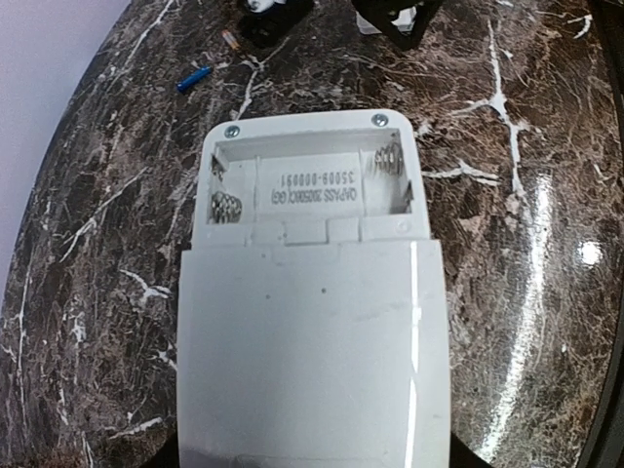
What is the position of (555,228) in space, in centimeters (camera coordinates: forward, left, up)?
(18.3, -17.1, 0.4)

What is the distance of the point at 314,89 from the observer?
0.27m

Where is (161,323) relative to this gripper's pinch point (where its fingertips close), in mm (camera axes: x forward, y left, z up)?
(169, 124, -21)

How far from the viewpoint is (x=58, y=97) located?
0.43m

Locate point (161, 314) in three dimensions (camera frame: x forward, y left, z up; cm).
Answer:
(26.3, 12.2, -6.8)

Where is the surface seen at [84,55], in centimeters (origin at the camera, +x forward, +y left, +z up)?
(44.9, 39.3, 32.3)

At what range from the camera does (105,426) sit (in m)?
0.26

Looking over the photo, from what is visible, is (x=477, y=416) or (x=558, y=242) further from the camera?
(x=558, y=242)

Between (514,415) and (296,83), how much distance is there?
30.9 cm

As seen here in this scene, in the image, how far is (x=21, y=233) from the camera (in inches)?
15.15

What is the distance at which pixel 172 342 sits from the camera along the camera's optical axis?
0.831 ft

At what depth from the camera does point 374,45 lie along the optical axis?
0.860 ft

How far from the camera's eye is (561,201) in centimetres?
18.5

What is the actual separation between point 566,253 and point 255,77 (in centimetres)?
30.0

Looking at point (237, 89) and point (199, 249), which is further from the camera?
point (237, 89)

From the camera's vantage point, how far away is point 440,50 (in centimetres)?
24.1

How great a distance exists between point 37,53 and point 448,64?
1.945ft

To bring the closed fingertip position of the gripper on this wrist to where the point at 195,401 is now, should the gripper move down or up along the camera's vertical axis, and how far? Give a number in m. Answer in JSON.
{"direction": "up", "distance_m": 0.021}

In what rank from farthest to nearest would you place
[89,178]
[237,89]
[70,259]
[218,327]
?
[89,178] → [70,259] → [237,89] → [218,327]

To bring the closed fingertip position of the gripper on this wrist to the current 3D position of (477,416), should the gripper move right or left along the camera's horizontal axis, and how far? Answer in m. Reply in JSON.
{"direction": "right", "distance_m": 0.042}

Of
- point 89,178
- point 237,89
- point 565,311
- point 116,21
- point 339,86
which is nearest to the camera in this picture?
point 565,311

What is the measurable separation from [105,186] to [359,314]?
1.186 feet

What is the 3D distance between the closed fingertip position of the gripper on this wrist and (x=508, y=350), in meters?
0.15

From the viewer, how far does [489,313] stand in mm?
187

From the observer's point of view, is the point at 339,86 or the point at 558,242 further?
the point at 339,86

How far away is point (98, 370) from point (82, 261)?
0.394ft
